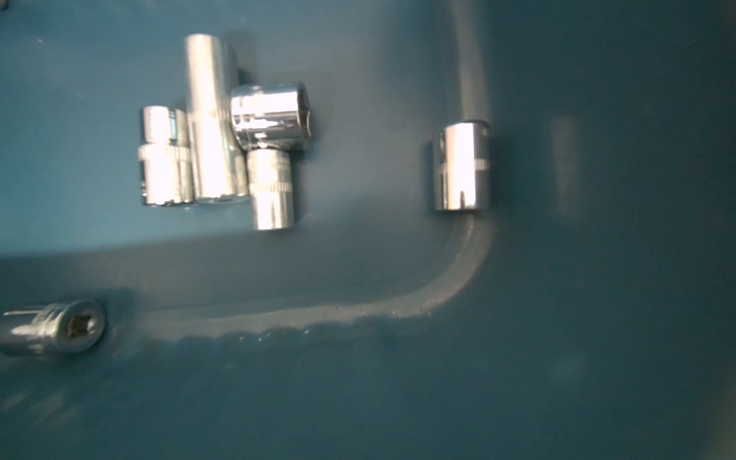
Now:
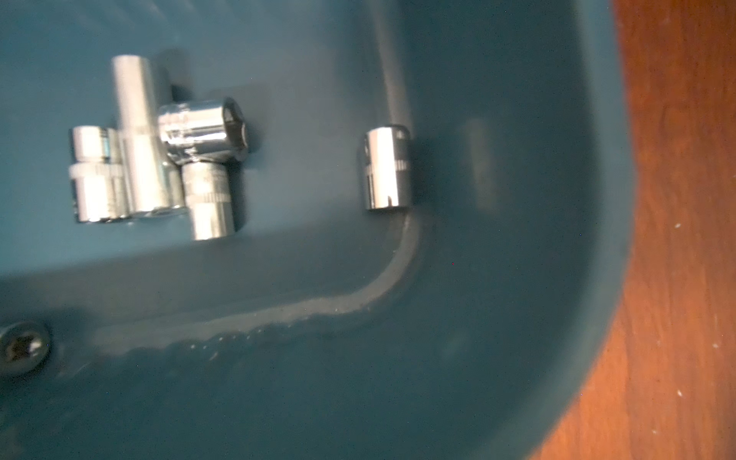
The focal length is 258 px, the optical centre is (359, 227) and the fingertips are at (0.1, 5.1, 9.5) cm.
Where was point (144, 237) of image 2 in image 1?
[204, 223]
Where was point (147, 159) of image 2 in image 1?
[216, 143]
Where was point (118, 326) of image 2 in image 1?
[171, 311]
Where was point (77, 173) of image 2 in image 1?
[145, 155]
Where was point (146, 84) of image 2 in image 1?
[218, 65]
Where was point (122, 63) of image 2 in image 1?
[196, 41]
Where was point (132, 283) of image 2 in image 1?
[190, 265]
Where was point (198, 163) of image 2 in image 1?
[264, 150]
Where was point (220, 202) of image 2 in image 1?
[283, 192]
